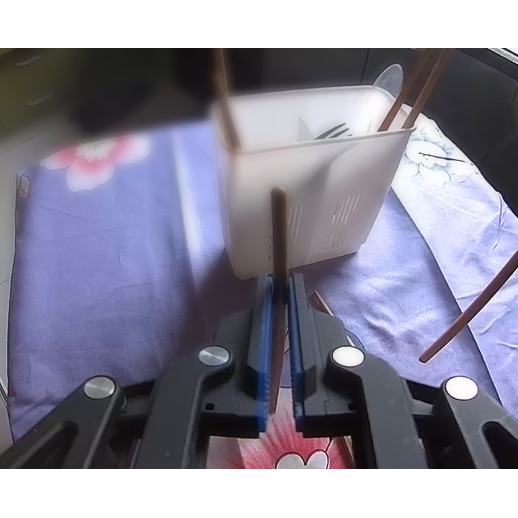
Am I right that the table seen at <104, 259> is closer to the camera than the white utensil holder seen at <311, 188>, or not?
No
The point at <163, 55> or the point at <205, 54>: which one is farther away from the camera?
The point at <163, 55>
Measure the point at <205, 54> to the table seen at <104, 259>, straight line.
51.9in
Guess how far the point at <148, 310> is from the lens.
12.4in
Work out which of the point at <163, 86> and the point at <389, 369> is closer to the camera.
The point at <389, 369>
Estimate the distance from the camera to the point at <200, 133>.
18.1in
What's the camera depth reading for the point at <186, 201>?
15.4in
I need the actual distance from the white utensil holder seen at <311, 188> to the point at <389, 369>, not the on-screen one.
7.5in
